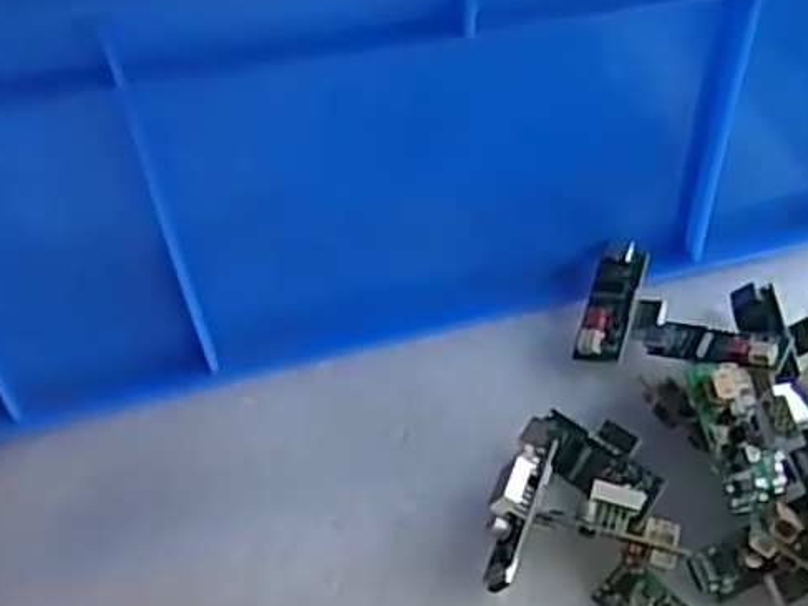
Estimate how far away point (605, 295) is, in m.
0.305
